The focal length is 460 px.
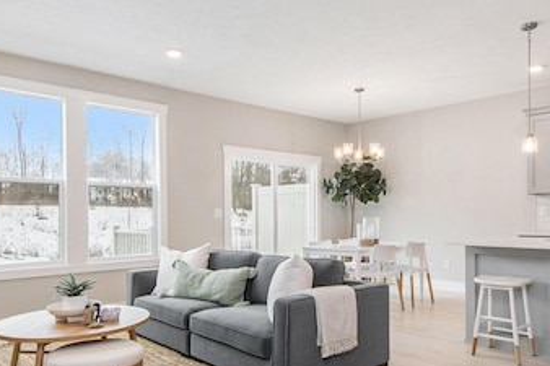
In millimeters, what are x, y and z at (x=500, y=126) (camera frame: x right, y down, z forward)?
(3180, -790, 6456)

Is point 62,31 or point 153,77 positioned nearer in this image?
point 62,31

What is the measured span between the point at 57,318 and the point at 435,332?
340cm

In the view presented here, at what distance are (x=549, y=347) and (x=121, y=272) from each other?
452cm

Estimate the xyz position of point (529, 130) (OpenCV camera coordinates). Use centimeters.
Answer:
(330, -66, 591)

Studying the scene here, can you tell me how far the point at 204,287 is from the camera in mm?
3990

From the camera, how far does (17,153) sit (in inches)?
197

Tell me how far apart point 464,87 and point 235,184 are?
3.44 m

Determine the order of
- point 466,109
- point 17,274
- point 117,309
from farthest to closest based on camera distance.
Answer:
point 466,109
point 17,274
point 117,309

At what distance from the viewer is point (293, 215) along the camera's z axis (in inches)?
306

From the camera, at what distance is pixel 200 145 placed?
21.0 feet

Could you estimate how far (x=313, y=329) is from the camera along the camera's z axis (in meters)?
2.97

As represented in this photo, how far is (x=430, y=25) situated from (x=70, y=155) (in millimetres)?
3986

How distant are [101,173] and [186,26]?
2.26 metres

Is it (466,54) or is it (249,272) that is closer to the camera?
(249,272)

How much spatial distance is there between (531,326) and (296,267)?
2121 millimetres

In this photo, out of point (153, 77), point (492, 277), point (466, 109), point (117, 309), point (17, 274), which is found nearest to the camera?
point (117, 309)

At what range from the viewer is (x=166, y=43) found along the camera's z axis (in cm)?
459

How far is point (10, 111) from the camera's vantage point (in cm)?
503

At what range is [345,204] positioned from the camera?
324 inches

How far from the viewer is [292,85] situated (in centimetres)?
604

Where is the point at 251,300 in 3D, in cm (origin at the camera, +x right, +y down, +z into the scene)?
(-20, 101, 395)

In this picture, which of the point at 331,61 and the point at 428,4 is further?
the point at 331,61
